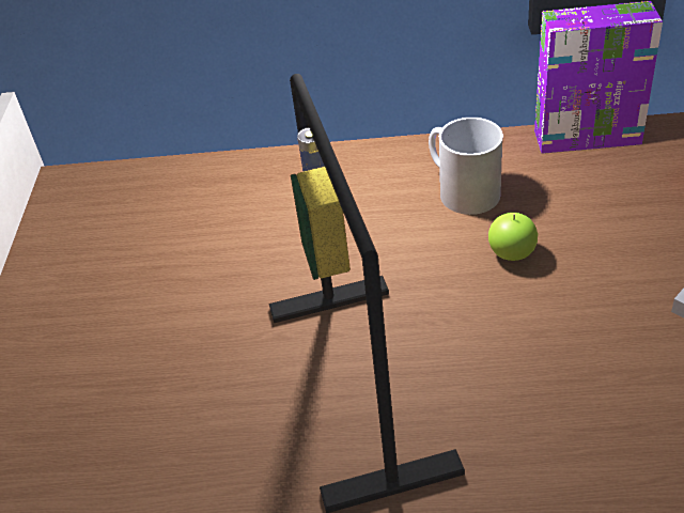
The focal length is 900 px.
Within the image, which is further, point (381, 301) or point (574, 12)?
point (574, 12)

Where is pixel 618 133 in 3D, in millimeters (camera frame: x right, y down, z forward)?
(425, -190, 1377)

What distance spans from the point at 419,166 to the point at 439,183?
0.054 metres

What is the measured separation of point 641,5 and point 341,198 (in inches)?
27.86

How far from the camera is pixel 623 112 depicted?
4.435ft

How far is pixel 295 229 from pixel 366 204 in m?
0.115

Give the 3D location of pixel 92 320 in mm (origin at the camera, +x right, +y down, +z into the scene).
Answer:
(-343, 87, 1230)

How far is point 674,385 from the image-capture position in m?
1.061

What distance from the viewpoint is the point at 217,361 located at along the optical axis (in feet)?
3.787

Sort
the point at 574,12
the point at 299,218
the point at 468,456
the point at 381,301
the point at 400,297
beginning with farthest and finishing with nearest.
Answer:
the point at 574,12 > the point at 400,297 > the point at 468,456 > the point at 299,218 > the point at 381,301

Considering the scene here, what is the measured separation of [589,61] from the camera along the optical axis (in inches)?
50.75

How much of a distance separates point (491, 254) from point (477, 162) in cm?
13.0

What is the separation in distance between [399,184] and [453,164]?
0.139 metres

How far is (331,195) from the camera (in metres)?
0.869

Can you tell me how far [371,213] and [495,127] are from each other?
21.9cm

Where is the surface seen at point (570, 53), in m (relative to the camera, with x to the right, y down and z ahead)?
(0.326, -0.289, 1.280)

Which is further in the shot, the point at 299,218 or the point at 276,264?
the point at 276,264

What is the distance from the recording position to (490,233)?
1.221m

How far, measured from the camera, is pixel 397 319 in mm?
1179

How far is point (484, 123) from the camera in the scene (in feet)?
4.259

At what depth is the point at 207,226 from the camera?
1.351m

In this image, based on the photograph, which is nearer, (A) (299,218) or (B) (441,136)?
(A) (299,218)

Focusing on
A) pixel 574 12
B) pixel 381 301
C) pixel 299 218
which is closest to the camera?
pixel 381 301
